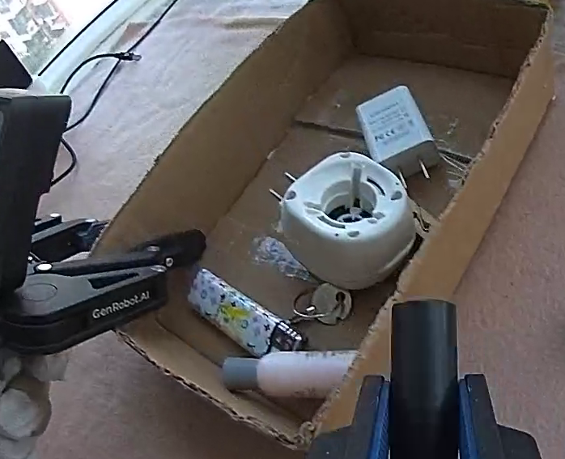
- Range to the spot at 346,355? Answer in a sentence.
- The distance between the lens and the spot at 346,355 is 20.5 centimeters.
- depth of the spot at 21,268
Answer in a sentence.
- From the lens, the spot at 21,268 is about 19.1 centimeters away.
- how far away is the spot at 129,354 from the camera in this shot
Answer in a sentence.
- The range from the camera to the spot at 129,354 is 29.9 centimeters.
- Need depth of the spot at 303,412 from the camera. Answer in a sentence.
- The depth of the spot at 303,412 is 22.0 centimeters.
- Tell me which of the spot at 218,93 and the spot at 244,450 is more distant from the lens. Answer in a sentence.
- Depth comparison of the spot at 218,93 and the spot at 244,450: the farther is the spot at 218,93.
- Camera distance of the spot at 373,183? Answer in a sentence.
- The depth of the spot at 373,183 is 23.0 centimeters.
- Between the spot at 346,355 and the spot at 218,93, how far is it? Answer in a sentence.
- The vector from the spot at 218,93 to the spot at 346,355 has a length of 17.8 centimeters.
